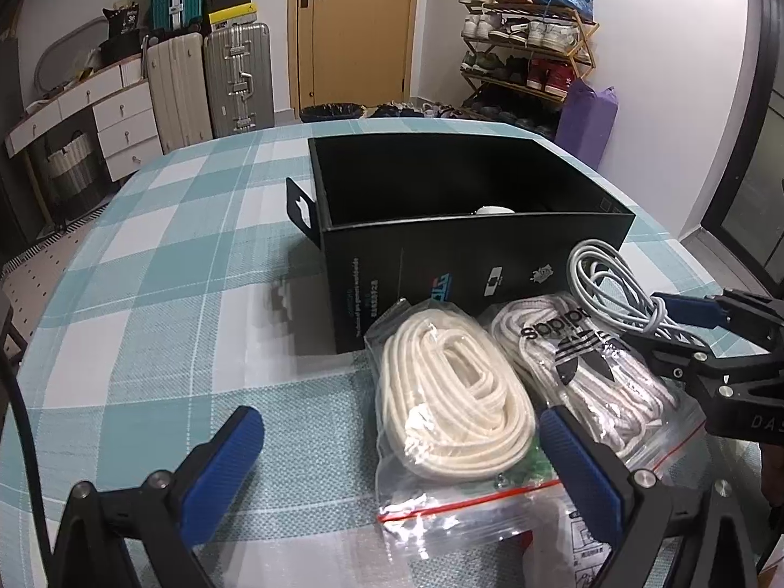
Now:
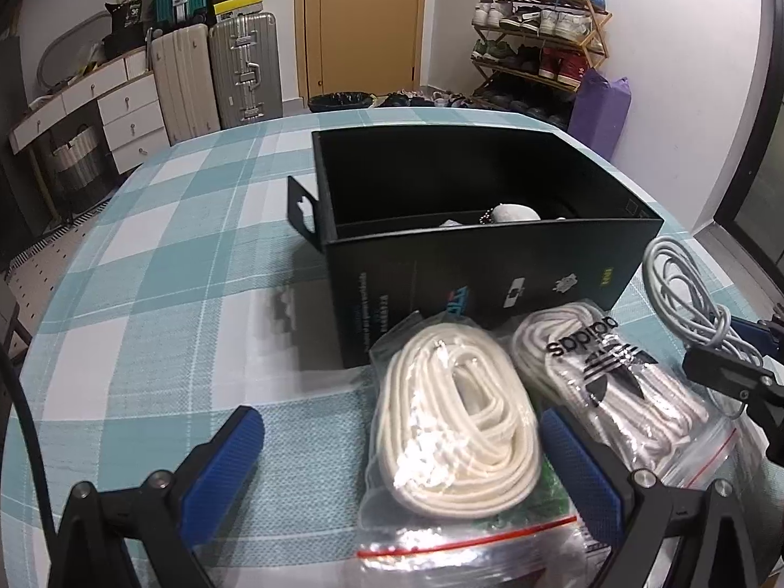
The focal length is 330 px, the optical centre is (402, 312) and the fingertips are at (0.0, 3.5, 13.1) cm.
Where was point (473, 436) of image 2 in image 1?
[471, 404]
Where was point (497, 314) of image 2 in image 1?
[478, 303]
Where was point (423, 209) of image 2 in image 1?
[412, 210]
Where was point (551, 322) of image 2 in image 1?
[528, 311]
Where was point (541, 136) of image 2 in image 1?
[522, 143]
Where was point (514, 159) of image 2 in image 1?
[499, 165]
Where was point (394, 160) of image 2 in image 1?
[383, 165]
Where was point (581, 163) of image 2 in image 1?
[560, 168]
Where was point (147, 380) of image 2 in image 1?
[149, 367]
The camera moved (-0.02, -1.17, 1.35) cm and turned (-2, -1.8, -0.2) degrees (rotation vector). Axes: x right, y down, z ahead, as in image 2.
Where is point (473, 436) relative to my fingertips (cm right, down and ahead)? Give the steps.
Match in image 1: (471, 404)
Lens distortion: too large to triangulate
Depth ≈ 9.7 cm
Right of the camera ≈ 2.2 cm
Down from the camera ≈ 3.9 cm
From the fingertips = (right, down, depth) - fingertips = (2.2, 3.9, 9.7) - (0.0, 3.5, 13.1) = (2.2, 0.4, -3.4) cm
Between the fingers? maybe
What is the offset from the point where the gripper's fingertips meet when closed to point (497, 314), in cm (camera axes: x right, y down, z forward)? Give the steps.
Match in image 1: (478, 303)
Lens distortion: small
With the camera's turn undone = (478, 303) rotated by (2, 1.8, 0.2) degrees = (489, 292)
Shift in y = 292 - 314 = -22 px
Pixels from centre = 292 - 312 = -20 px
Depth = (focal length * move down - pixels from centre * move ahead) / shift = (330 * (-1.17) - (-20) * 1.35) / (-22) = (-386.1 - (-27)) / (-22) = -359.1 / (-22) = 16.3 cm
Right of the camera = (x - centre x) * depth / focal length = (497 - 402) * 16.3 / 330 = 4.7 cm
Down from the camera = (y - centre y) * depth / focal length = (314 - 312) * 16.3 / 330 = 0.1 cm
From the fingertips = (right, down, depth) - fingertips = (4.7, 0.1, 16.3) - (0.0, 3.5, 13.1) = (4.7, -3.4, 3.2) cm
Between the fingers? no
